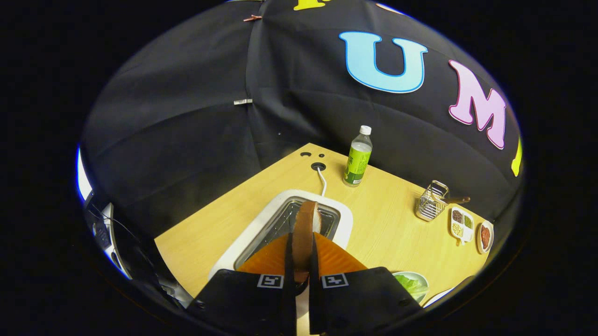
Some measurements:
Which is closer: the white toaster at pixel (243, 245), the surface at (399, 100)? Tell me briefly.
That would be the white toaster at pixel (243, 245).
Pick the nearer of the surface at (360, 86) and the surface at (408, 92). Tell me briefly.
The surface at (408, 92) is nearer.
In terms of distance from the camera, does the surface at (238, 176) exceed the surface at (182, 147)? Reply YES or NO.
YES
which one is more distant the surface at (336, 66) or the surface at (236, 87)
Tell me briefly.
The surface at (236, 87) is deeper.
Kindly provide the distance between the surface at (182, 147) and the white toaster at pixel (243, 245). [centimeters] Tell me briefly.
Around 64.8 cm, point to point.
